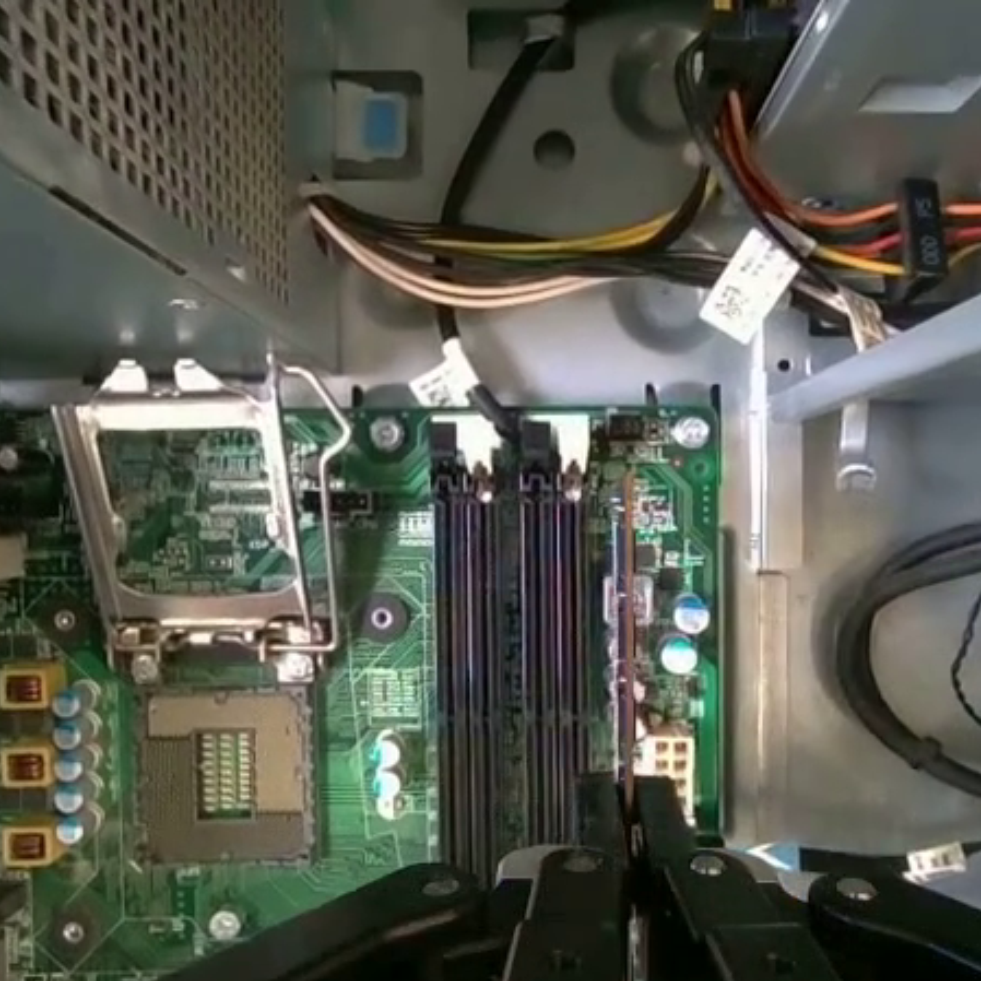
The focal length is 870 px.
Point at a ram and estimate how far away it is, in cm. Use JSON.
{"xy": [625, 615], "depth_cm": 19.9}
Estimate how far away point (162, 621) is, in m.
0.20
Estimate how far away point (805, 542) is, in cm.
22.1
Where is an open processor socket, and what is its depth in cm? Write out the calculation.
Location: (228, 765)
Edges: (139, 778), (312, 774)
Span in pixels = √((312 - 139)² + (778 - 774)²) = 173 px
Real span ≈ 4.0 cm
Depth = focal length · real span / span in pixels = 870 · 4.0 / 173 = 20.1 cm
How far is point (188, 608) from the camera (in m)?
0.20
